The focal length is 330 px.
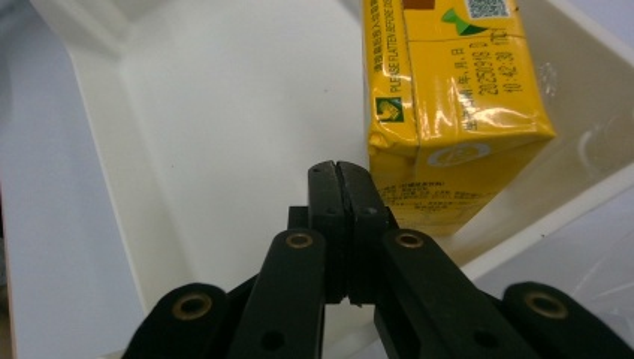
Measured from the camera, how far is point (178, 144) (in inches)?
8.64

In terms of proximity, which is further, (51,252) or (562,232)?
(51,252)

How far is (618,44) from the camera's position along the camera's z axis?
10.4 cm

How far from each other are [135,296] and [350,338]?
0.533 ft

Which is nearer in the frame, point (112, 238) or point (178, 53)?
point (112, 238)

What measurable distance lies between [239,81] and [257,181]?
3.11 inches

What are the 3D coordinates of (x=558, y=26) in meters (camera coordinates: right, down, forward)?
(0.086, -0.054, 0.114)

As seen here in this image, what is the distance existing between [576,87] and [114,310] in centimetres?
24.8

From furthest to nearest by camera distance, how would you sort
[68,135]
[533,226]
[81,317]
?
[68,135], [81,317], [533,226]

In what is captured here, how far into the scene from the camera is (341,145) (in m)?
0.196

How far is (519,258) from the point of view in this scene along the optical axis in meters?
0.159

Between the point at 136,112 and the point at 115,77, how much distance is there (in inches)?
1.52

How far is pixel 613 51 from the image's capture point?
0.103 meters

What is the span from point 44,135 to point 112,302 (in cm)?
15.4

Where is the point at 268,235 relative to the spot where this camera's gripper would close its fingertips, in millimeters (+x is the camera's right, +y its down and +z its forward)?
(-36, 25, 72)

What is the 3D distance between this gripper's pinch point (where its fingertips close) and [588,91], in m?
0.095

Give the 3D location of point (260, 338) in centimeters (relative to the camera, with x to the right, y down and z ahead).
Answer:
(-0.8, 2.4, 4.9)

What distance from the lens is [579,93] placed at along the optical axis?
0.117m

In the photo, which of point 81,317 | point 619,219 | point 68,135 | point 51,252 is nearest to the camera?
point 619,219

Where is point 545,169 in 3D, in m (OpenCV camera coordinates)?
(0.100, -0.004, 0.141)

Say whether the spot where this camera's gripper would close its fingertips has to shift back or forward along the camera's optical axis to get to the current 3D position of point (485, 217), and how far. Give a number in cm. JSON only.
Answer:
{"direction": "forward", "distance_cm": 5.2}

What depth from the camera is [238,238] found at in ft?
0.615

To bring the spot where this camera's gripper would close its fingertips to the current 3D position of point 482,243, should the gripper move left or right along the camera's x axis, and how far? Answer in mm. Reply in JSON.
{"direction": "right", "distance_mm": 72}

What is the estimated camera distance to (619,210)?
0.158 meters

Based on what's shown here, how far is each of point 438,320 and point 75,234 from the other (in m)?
0.239

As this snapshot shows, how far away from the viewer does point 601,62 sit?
10.7 centimetres
